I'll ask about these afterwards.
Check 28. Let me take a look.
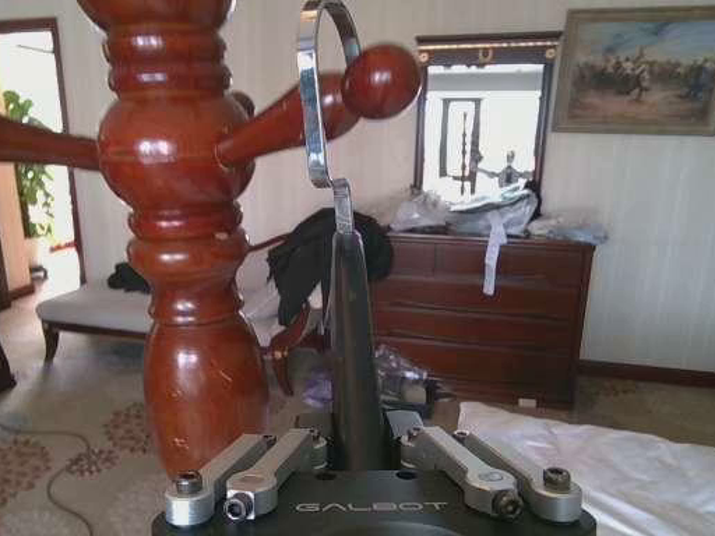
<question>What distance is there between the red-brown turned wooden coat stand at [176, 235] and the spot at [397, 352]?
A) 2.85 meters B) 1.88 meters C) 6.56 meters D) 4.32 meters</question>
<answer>A</answer>
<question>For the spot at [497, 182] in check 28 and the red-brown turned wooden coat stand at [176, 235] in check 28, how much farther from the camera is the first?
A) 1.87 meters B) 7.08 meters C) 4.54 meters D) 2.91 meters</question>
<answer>D</answer>
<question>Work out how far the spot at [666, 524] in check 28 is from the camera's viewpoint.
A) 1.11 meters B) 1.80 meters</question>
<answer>A</answer>
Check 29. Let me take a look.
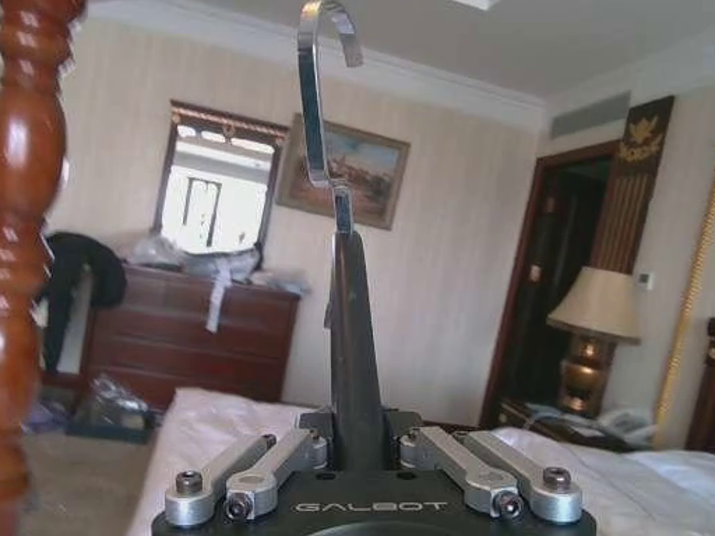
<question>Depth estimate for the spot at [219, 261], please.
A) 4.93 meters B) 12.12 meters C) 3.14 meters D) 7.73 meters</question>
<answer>C</answer>
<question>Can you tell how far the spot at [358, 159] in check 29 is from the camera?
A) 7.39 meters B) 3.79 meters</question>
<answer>B</answer>
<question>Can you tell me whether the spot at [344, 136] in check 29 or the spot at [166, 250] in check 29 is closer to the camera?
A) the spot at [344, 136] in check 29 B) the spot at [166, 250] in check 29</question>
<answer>B</answer>
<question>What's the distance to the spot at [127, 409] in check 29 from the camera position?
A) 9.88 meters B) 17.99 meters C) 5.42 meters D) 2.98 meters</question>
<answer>D</answer>
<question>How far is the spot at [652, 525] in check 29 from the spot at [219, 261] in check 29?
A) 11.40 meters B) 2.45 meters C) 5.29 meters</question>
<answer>B</answer>
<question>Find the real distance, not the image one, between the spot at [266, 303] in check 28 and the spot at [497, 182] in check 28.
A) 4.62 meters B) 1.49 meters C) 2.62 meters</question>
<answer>B</answer>
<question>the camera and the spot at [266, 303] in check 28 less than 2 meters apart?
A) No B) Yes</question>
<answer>A</answer>
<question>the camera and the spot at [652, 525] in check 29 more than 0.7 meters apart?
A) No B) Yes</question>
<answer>B</answer>
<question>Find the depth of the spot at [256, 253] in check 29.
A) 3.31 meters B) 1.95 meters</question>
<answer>A</answer>
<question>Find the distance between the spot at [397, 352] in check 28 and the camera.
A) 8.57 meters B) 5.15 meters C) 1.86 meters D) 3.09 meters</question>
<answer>D</answer>
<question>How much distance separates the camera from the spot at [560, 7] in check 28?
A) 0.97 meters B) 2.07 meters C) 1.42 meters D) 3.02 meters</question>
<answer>D</answer>
